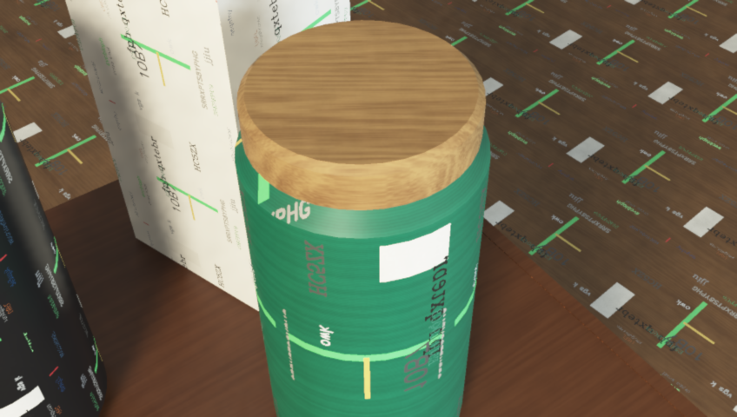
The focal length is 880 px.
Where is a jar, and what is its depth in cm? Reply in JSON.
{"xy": [363, 216], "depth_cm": 21.3}
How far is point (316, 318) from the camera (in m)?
0.240
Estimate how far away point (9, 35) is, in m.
1.341
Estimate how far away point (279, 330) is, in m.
0.257
